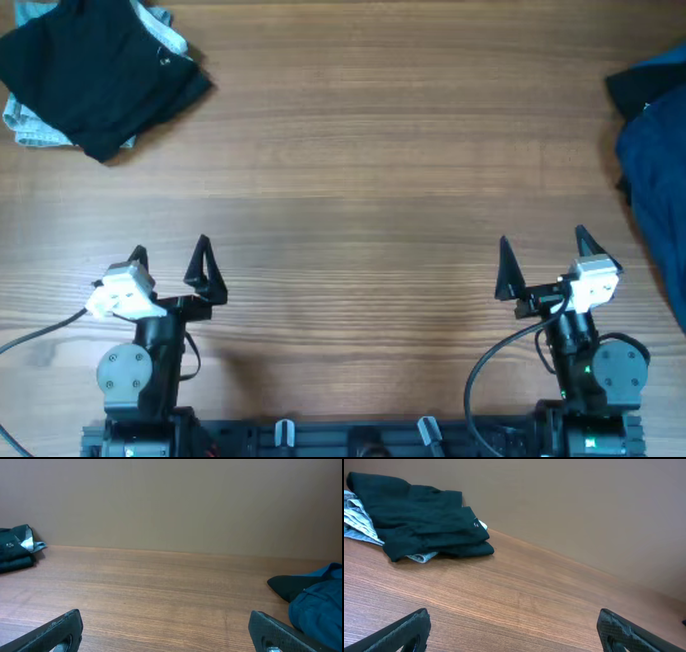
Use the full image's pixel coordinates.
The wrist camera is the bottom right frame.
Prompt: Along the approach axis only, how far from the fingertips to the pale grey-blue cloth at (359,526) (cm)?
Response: 23

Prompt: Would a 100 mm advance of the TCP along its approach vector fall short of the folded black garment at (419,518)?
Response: Yes

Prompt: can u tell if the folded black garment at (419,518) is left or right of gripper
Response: left

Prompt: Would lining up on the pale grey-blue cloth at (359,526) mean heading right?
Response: No

